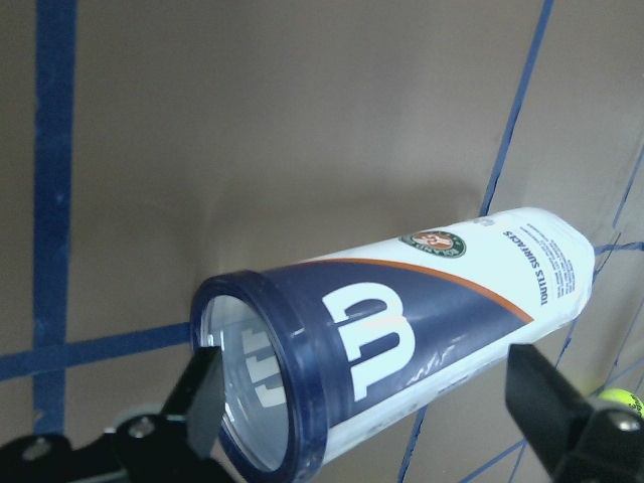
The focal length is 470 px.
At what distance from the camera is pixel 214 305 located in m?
0.176

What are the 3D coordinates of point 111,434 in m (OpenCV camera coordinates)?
(-0.045, 0.040, 0.097)

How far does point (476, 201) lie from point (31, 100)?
23.7cm

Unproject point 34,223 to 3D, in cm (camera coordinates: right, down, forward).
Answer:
(-9.0, -0.5, 14.3)

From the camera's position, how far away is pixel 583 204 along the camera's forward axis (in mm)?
398

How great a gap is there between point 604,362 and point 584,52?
19.65 inches

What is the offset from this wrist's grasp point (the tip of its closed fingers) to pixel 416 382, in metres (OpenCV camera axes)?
(0.019, 0.012, 0.006)

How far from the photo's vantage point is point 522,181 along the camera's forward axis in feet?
1.043

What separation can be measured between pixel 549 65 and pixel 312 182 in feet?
0.601

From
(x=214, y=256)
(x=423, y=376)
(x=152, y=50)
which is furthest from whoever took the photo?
(x=214, y=256)

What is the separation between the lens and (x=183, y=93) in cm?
15.6

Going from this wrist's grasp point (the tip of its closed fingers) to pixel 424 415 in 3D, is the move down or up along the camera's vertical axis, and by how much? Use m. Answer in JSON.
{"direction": "down", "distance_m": 0.095}

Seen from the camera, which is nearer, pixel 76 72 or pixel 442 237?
pixel 76 72

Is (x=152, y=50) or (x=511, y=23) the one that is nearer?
(x=152, y=50)

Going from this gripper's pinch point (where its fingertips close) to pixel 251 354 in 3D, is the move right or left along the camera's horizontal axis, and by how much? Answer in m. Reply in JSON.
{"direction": "left", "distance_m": 0.042}

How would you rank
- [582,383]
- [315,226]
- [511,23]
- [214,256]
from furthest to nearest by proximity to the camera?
[582,383], [511,23], [315,226], [214,256]

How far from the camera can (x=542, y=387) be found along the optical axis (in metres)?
0.118

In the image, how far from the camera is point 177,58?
0.494ft

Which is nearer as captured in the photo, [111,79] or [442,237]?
[111,79]

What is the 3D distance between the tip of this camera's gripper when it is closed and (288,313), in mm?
33

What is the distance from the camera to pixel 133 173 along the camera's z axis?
155 millimetres

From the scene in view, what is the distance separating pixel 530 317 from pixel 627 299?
1.610ft

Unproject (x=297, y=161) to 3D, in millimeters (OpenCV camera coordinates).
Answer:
(-14, -32, 195)

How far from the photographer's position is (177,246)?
17.6 cm

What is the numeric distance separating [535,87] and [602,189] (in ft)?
0.576

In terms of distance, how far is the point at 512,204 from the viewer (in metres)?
0.322

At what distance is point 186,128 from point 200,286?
0.195 feet
